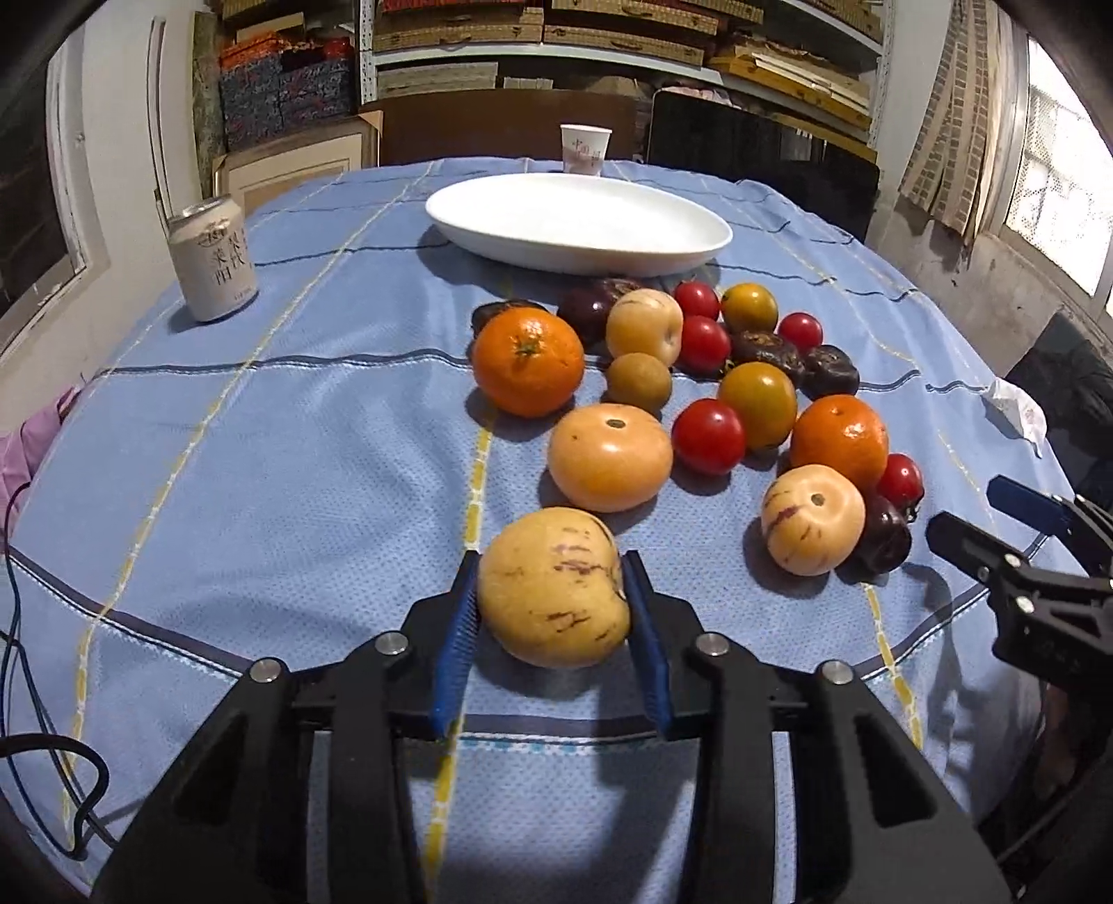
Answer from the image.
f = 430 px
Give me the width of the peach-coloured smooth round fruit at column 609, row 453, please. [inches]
1.7 inches

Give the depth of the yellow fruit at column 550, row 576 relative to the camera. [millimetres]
92 millimetres

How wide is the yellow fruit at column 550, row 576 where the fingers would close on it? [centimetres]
3.5 centimetres

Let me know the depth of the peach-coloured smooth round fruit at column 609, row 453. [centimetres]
13.7 centimetres

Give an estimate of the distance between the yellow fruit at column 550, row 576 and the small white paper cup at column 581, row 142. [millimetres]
595 millimetres

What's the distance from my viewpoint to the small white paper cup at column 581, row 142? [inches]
18.5 inches

